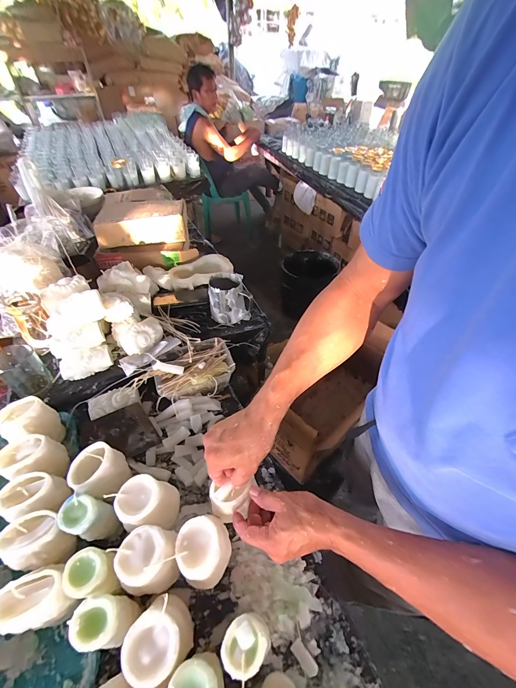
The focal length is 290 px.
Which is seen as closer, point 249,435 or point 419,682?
point 249,435

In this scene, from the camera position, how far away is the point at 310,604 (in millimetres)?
417

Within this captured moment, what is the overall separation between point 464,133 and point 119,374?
0.65 m

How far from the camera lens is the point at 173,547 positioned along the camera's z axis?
387 mm

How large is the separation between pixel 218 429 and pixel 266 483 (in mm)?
202

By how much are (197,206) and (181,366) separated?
126.8cm

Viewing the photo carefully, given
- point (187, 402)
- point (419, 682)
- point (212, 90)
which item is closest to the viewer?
point (187, 402)

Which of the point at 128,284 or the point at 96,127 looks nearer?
the point at 128,284

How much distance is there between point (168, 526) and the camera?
47.8 centimetres

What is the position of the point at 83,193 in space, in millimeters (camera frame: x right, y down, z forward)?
(-692, -595, 1148)

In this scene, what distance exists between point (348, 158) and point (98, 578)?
187.6 centimetres

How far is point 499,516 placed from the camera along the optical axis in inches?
9.30

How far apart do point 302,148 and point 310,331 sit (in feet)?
5.91

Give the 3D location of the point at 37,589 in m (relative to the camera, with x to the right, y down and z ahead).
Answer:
(-0.272, 0.303, 0.358)

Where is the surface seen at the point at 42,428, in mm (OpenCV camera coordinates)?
(-388, 153, 522)

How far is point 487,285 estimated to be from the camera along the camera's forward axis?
0.638 ft

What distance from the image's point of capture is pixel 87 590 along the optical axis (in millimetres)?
355

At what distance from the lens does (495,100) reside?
0.17 m

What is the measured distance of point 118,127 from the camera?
5.745 ft

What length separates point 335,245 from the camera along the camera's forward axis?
70.76 inches

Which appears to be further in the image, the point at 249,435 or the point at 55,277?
the point at 55,277

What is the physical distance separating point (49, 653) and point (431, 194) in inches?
27.28

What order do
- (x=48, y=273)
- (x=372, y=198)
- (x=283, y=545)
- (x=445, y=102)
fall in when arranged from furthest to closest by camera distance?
1. (x=372, y=198)
2. (x=48, y=273)
3. (x=283, y=545)
4. (x=445, y=102)
